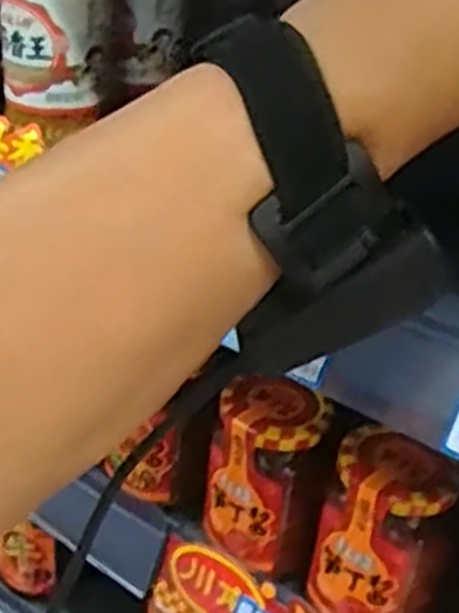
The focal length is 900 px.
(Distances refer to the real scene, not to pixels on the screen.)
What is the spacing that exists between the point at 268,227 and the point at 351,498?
0.224 metres

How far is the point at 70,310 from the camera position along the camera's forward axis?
0.236m

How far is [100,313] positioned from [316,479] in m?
0.256

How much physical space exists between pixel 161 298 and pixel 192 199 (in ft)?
0.090

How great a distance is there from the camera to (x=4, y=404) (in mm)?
236

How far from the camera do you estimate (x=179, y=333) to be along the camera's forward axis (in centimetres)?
24.8

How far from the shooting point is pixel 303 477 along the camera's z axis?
0.467 metres

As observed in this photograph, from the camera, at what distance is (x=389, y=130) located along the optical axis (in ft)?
0.775

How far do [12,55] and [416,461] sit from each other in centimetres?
28.7

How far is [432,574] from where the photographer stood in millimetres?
444

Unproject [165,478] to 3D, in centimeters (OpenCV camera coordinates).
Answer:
(-3.8, 10.3, 53.2)

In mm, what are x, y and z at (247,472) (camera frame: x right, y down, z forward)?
(9, 86, 465)

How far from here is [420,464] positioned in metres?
0.440

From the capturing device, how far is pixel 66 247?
23.6cm

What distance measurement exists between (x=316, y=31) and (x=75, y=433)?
126mm

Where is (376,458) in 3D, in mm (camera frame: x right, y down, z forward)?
(71, 74, 438)

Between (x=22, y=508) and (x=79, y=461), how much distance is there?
2.2 cm

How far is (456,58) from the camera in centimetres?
22.6
